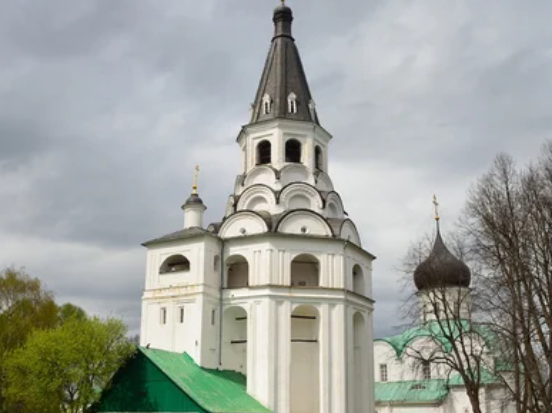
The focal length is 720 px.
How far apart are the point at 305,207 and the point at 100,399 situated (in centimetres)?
1407

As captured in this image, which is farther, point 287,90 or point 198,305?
point 287,90

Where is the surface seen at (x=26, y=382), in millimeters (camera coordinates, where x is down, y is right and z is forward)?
(7790, -11039, 31733)

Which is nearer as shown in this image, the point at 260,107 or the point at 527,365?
the point at 527,365

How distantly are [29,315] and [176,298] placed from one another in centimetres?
1146

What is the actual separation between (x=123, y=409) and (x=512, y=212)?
18571 mm

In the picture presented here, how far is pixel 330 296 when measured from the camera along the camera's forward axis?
115ft

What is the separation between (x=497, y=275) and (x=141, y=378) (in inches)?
626

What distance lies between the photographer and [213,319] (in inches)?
1377

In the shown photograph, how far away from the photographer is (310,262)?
3816cm

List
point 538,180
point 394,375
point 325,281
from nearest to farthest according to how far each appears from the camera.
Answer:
point 538,180 → point 325,281 → point 394,375

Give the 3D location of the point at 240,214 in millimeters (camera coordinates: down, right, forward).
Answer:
(403, -1818, 36884)

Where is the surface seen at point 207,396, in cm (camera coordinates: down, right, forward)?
(801, -288, 3029)

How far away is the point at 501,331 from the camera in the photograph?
106 feet

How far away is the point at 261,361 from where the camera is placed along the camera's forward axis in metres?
33.2

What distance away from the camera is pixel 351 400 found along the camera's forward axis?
1378 inches

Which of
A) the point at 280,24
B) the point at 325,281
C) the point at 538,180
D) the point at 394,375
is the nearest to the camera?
the point at 538,180

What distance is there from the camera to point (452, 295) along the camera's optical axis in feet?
139

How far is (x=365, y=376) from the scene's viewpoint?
123ft

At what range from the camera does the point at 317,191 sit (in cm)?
3800

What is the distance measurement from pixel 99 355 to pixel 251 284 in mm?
7962

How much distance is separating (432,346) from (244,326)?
21.2m
